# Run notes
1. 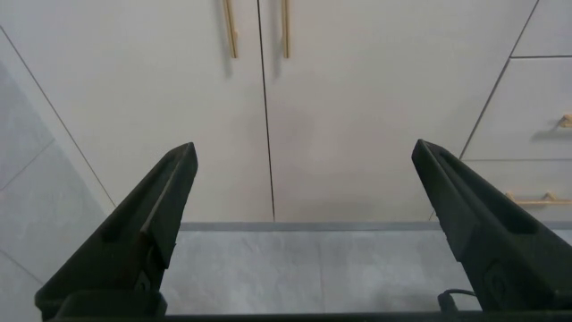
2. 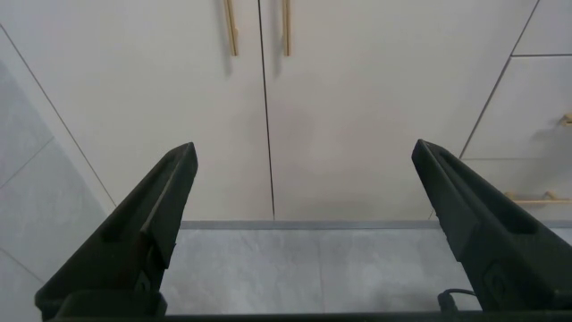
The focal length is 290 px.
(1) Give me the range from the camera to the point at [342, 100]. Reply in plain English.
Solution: About 49.2 cm.
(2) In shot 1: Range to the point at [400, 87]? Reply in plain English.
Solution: I'd say 47.4 cm.
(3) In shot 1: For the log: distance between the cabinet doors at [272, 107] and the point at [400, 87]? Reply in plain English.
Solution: 21.5 cm or so.
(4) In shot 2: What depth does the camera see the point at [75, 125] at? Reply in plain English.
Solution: Its depth is about 53.4 cm.
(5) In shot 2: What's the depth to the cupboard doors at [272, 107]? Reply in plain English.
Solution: Around 50.3 cm.
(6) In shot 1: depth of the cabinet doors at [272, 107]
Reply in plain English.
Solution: It's about 50.2 cm away.
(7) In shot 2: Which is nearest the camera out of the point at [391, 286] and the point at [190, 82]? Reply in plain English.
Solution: Closer: the point at [190, 82]
